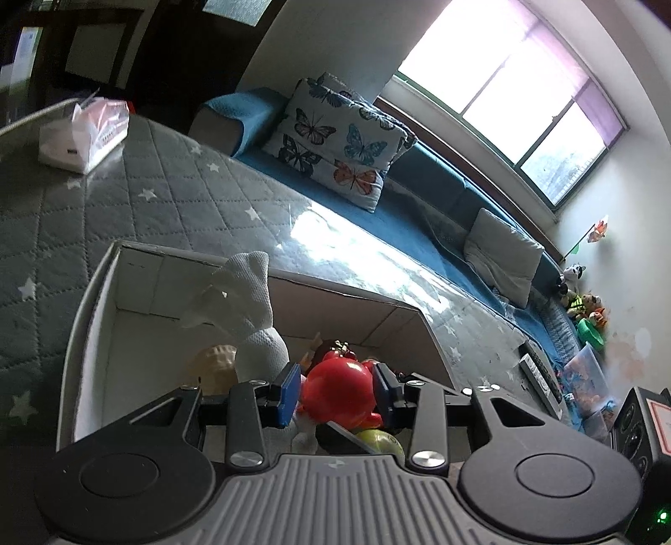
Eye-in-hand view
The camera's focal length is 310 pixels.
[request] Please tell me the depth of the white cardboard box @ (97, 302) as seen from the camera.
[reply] 13.1 centimeters
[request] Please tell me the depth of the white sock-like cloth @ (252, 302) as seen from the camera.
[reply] 18.4 centimeters
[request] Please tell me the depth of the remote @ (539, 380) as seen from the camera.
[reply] 50.6 centimeters
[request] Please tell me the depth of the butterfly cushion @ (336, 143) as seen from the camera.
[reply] 135.8 centimeters
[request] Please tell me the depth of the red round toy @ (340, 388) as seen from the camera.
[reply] 18.5 centimeters
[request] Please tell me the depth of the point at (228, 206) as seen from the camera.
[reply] 37.0 centimeters
